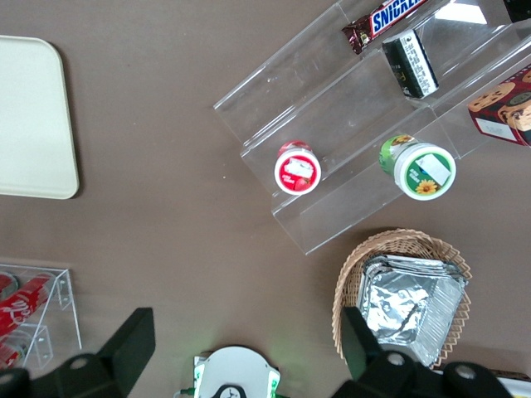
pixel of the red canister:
[297, 167]
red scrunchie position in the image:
No red scrunchie in this image
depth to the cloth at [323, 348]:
Can't see any cloth
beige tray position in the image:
[33, 116]
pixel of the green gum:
[416, 170]
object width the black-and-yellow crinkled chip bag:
No black-and-yellow crinkled chip bag in view
